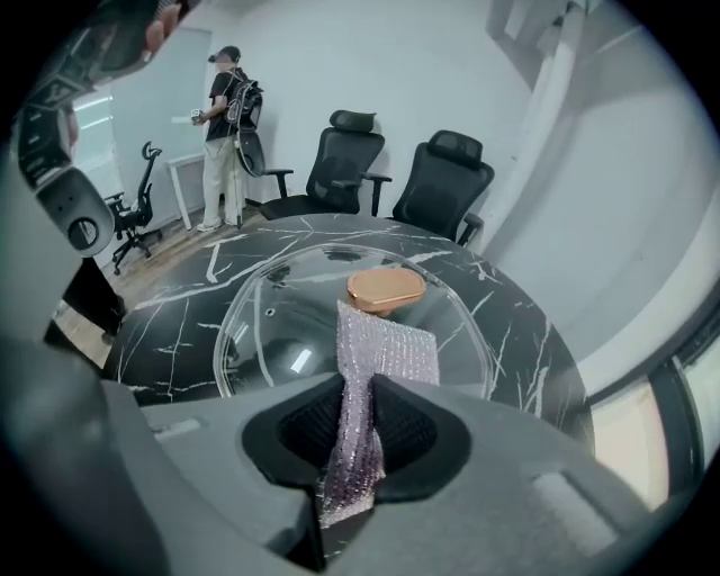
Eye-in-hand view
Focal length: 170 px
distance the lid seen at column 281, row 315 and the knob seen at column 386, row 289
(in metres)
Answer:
0.12 metres or so.
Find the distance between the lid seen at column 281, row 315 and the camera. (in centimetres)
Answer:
About 17 centimetres.
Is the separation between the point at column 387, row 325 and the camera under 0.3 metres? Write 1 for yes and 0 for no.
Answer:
1
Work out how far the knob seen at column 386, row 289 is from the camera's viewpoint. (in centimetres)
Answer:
About 13 centimetres.
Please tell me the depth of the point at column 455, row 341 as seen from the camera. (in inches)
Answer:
It's 8 inches away.
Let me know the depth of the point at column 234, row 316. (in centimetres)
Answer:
It's about 16 centimetres away.
